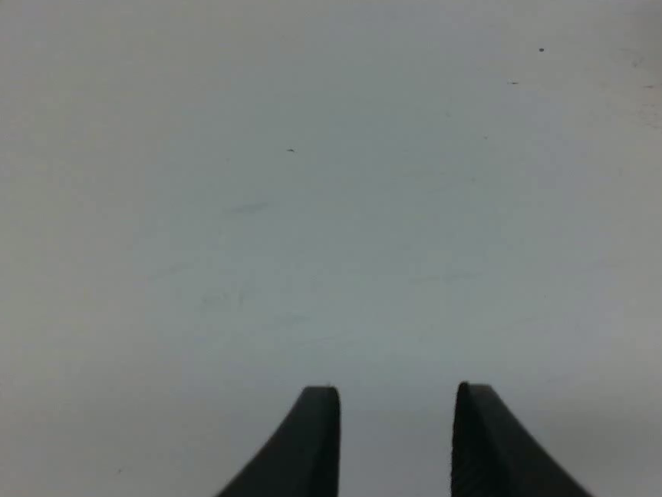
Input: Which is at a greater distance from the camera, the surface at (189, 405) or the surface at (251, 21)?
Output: the surface at (251, 21)
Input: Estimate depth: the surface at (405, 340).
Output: approximately 27.0 cm
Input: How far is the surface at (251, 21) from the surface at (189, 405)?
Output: approximately 31.5 cm
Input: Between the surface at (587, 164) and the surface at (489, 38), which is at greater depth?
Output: the surface at (489, 38)
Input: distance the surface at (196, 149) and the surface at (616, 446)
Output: approximately 25.0 cm
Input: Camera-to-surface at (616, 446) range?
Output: approximately 23.1 cm
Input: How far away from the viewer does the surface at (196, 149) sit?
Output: approximately 37.2 cm
